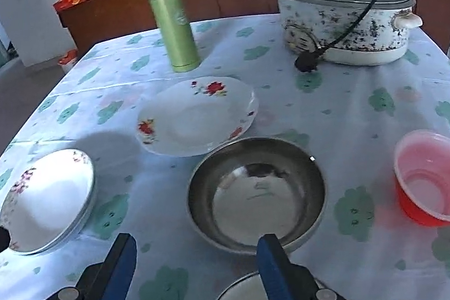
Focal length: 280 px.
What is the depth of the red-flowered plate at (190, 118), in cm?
40.5
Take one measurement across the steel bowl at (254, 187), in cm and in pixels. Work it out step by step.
Physical size ~ 12.6 cm
Edge pixels: (187, 195), (326, 195)
Size in pixels = 326 - 187 = 139 px
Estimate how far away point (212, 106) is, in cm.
44.1
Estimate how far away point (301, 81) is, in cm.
43.0
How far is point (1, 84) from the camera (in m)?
3.928
